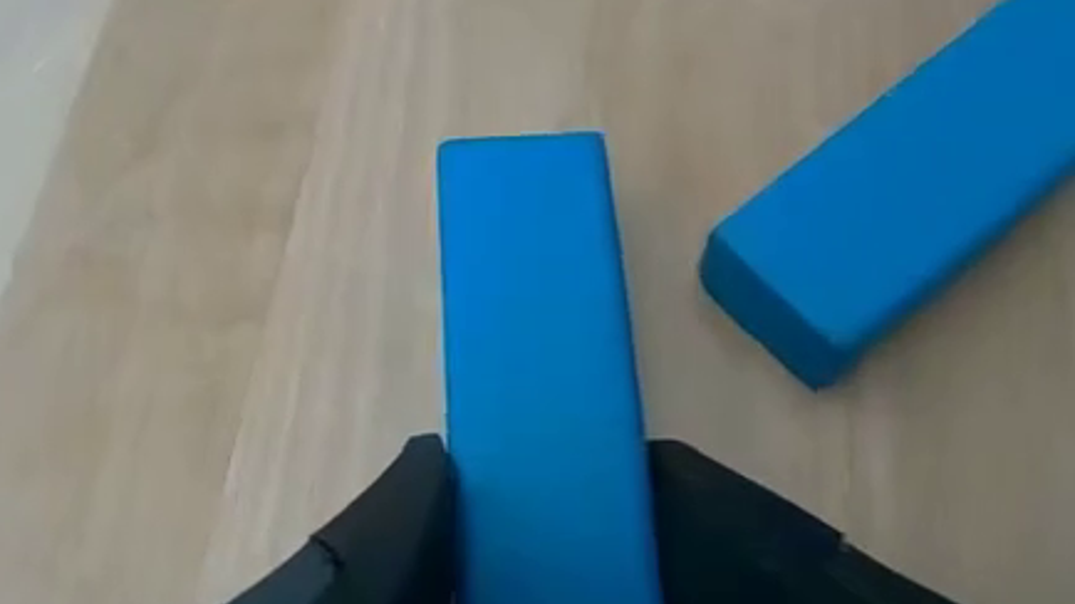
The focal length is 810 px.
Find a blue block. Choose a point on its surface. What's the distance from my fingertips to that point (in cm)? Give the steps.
Where the fingertips would meet: at (541, 493), depth: about 11.0 cm
Blue block: at (902, 196), depth: about 9.8 cm
Forward = object depth - fingertip depth = 9.8 - 11.0 = -1.2 cm
Right of the fingertips: about 4.3 cm
Down from the fingertips: about -3.8 cm
Total distance = sqrt(forward^2 + right^2 + down^2) = sqrt((-1.2)^2 + 4.3^2 + (-3.8)^2) = 5.9 cm
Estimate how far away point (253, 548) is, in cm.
10.7
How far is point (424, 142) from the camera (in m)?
0.127
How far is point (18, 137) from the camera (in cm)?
13.7
